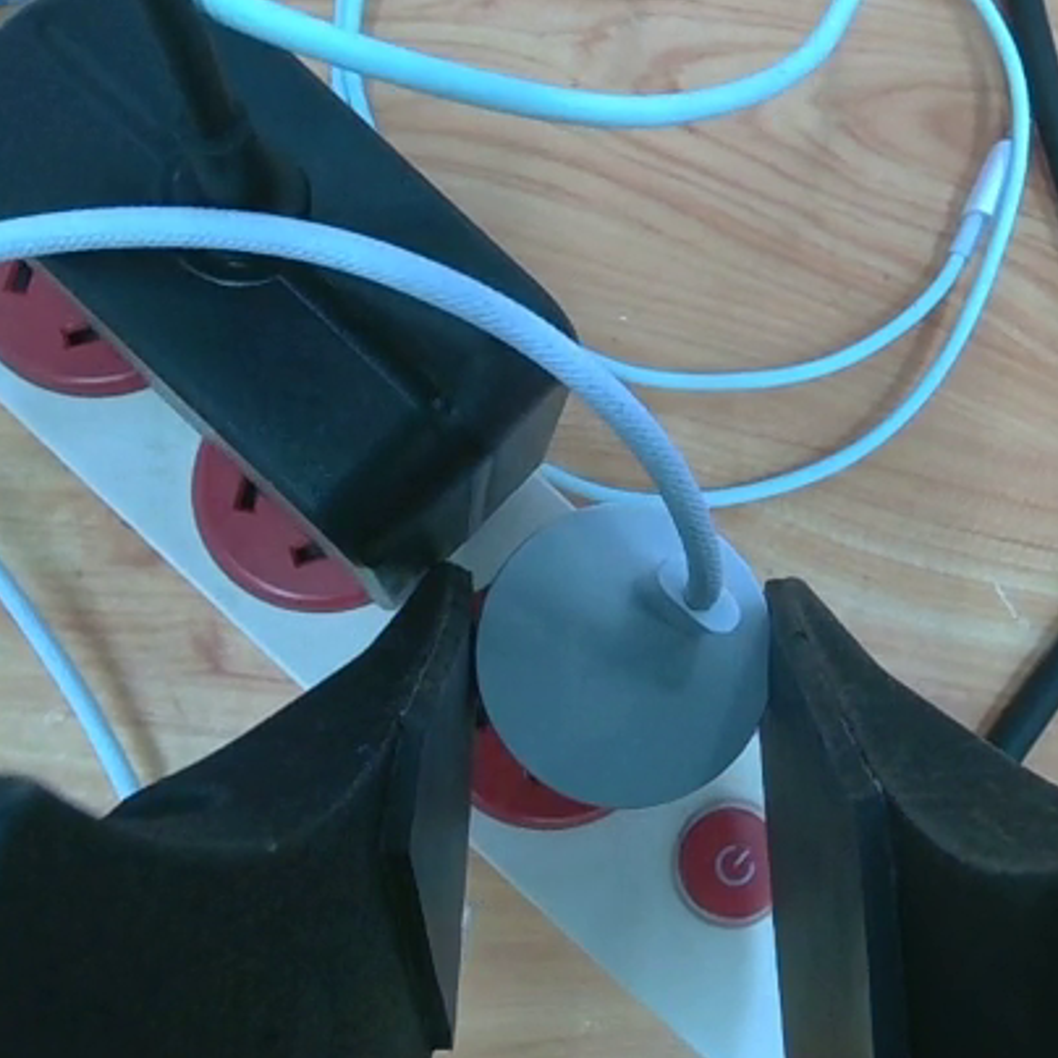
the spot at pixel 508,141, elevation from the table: 0mm.
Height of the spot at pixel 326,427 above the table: 74mm.
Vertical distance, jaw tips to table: 32mm.
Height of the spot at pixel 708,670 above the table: 55mm.
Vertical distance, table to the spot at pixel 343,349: 75mm.
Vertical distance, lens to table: 182mm.
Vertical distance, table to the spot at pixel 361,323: 75mm.
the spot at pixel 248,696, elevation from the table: 0mm.
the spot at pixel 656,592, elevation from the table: 56mm.
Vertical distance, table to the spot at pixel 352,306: 75mm.
